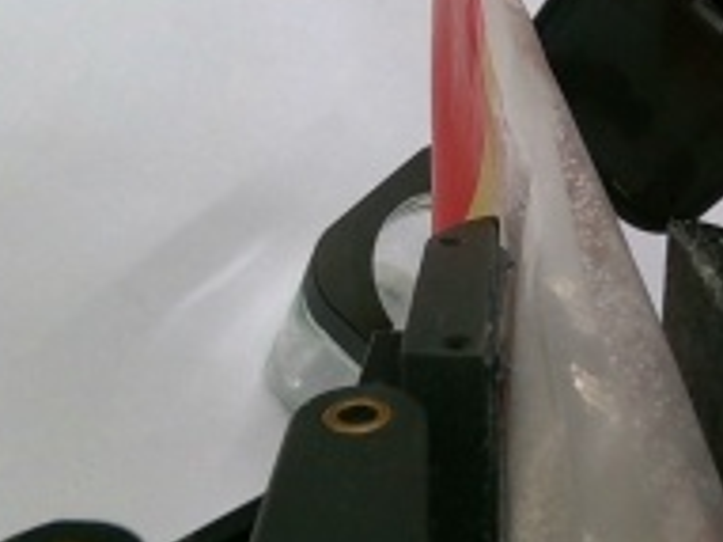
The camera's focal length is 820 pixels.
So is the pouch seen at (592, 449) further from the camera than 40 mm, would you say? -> yes
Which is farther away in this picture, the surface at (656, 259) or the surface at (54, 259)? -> the surface at (656, 259)
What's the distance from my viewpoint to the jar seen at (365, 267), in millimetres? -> 221 mm
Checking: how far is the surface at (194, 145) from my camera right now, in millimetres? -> 320 mm
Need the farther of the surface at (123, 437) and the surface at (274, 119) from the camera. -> the surface at (274, 119)
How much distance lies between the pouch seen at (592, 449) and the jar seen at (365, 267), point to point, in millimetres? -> 146 mm
